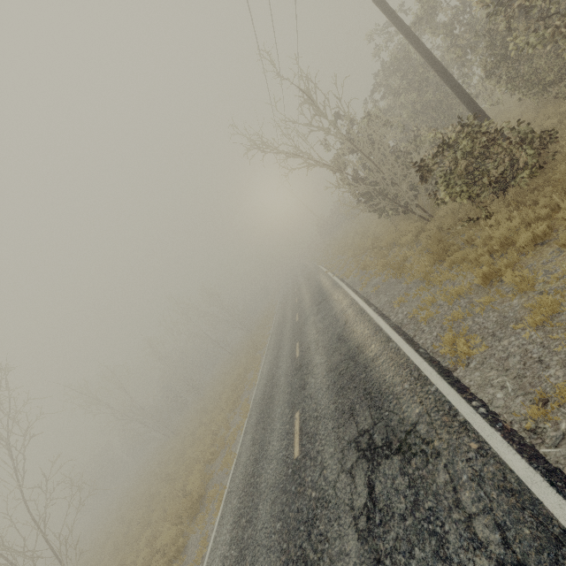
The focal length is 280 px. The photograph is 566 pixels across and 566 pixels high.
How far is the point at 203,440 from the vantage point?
16141mm

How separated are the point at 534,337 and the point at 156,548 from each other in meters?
14.2

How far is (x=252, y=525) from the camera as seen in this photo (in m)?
6.29

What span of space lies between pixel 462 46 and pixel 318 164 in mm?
7387

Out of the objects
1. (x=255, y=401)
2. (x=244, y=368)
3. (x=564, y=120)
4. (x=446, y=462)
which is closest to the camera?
(x=446, y=462)

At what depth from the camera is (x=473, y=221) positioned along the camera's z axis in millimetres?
7969

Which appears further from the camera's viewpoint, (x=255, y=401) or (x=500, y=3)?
(x=255, y=401)

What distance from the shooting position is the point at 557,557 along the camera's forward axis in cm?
241

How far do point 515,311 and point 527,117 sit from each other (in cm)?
898

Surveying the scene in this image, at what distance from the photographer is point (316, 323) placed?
14008mm

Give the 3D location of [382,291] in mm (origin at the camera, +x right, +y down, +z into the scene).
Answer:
(3700, 312, 10523)

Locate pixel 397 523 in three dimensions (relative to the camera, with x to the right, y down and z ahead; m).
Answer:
(1.49, 3.13, 3.67)

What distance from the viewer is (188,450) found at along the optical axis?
16.8 metres

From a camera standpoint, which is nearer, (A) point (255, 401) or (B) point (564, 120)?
(B) point (564, 120)

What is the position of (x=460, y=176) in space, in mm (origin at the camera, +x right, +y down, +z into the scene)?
(4525, -2720, 7223)

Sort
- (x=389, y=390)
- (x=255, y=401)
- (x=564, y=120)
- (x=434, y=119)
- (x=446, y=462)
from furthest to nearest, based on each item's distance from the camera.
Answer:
(x=434, y=119)
(x=255, y=401)
(x=564, y=120)
(x=389, y=390)
(x=446, y=462)

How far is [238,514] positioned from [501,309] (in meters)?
7.74

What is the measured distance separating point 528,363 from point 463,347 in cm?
105

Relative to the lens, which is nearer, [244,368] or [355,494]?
[355,494]

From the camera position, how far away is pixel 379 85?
1627cm

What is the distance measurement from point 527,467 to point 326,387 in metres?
5.29

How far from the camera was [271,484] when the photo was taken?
22.4ft
